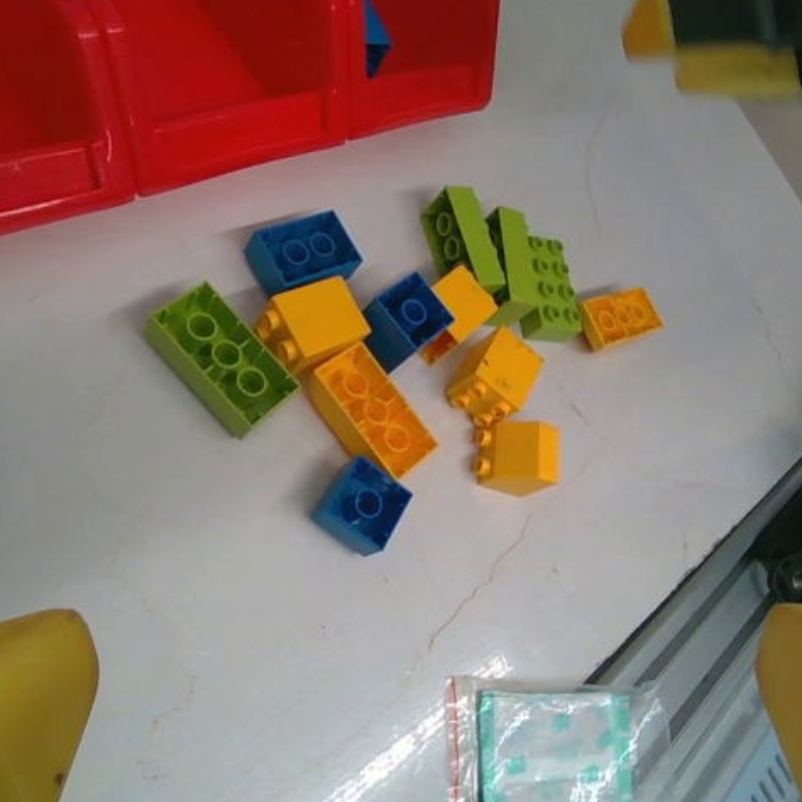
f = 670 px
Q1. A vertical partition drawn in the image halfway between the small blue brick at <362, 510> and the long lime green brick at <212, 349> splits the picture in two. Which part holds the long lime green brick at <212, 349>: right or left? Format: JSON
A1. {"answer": "left"}

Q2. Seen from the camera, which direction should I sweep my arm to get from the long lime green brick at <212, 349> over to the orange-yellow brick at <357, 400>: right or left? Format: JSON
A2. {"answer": "right"}

